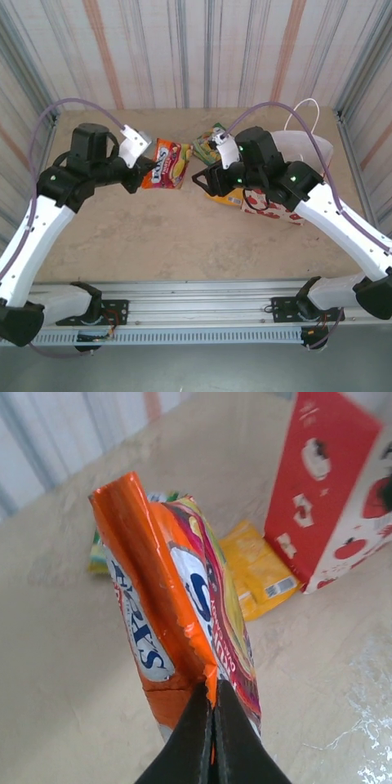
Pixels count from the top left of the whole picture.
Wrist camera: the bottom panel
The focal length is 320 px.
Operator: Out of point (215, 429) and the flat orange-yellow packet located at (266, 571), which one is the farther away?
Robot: point (215, 429)
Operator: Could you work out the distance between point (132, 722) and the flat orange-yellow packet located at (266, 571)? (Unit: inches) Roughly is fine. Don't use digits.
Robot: ten inches
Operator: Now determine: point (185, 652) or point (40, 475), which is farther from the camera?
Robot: point (40, 475)
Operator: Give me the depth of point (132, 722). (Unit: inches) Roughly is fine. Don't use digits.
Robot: fifteen inches
